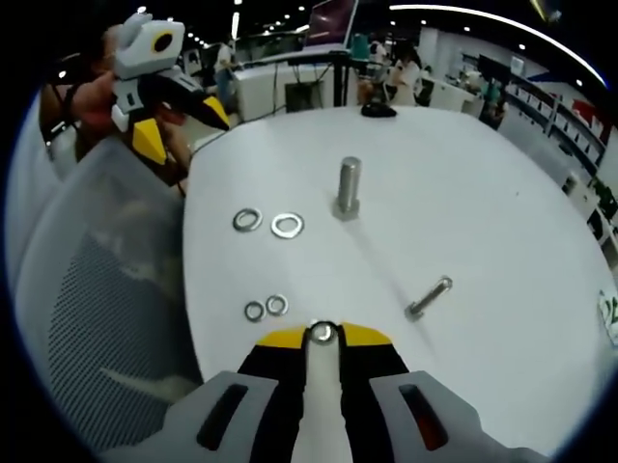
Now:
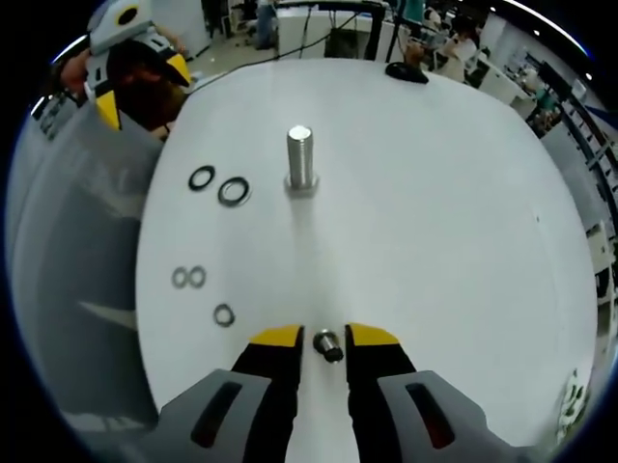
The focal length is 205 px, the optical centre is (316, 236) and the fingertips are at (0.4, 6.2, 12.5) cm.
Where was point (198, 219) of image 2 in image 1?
[257, 254]
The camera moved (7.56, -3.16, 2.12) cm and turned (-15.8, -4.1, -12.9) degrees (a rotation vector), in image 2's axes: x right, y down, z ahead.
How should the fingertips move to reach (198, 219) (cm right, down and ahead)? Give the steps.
Match in image 1: (257, 254)
Lens distortion: too large to triangulate
Depth ≈ 17.8 cm
Right of the camera ≈ -11.6 cm
Down from the camera ≈ -1.7 cm
From the fingertips = (right, down, depth) - fingertips = (-11.6, -1.7, 17.8) - (0.4, 6.2, 12.5) = (-12.0, -7.9, 5.3) cm
Would closing now pinch that exact spot? no
